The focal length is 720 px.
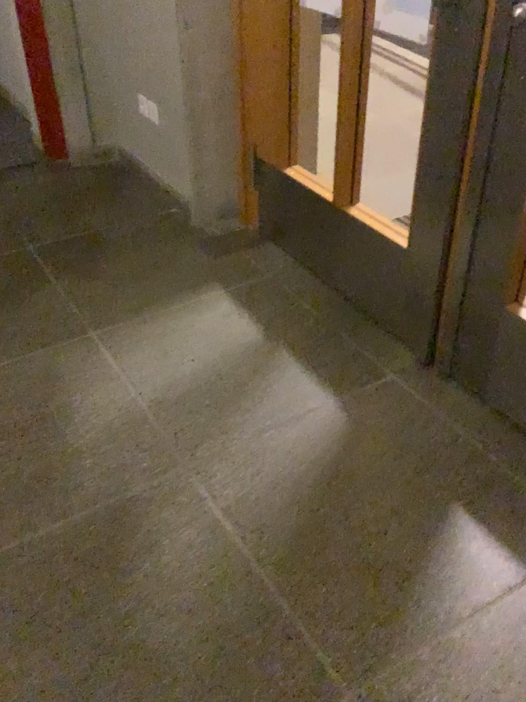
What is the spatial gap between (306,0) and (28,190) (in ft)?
5.41

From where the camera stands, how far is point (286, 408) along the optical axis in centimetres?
203

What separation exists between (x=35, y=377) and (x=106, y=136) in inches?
69.3

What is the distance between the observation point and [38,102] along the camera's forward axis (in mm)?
3288

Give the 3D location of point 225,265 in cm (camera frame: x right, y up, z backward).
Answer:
(-14, 32, -268)

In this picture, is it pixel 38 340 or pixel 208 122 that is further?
pixel 208 122

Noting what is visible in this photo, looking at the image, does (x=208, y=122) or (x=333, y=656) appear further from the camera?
(x=208, y=122)

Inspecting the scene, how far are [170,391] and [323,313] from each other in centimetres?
61

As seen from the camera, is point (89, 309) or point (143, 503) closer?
point (143, 503)

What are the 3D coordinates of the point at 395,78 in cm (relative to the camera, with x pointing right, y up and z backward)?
(76, 156, -408)

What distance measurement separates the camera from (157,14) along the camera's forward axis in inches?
102

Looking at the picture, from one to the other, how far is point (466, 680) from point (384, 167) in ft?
8.61

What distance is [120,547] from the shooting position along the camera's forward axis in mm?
1665

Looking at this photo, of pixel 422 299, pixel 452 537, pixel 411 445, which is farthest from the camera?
pixel 422 299

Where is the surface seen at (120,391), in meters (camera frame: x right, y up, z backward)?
(-0.41, -0.12, -2.10)

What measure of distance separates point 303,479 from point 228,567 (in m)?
0.31

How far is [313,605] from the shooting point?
154 cm

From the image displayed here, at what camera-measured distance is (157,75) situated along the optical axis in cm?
280

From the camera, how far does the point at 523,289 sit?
184 cm

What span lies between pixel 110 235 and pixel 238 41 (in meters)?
0.91

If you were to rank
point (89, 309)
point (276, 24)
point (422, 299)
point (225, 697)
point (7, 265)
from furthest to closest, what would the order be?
1. point (7, 265)
2. point (89, 309)
3. point (276, 24)
4. point (422, 299)
5. point (225, 697)

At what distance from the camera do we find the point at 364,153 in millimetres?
3647

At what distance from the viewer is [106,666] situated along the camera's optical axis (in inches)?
56.7
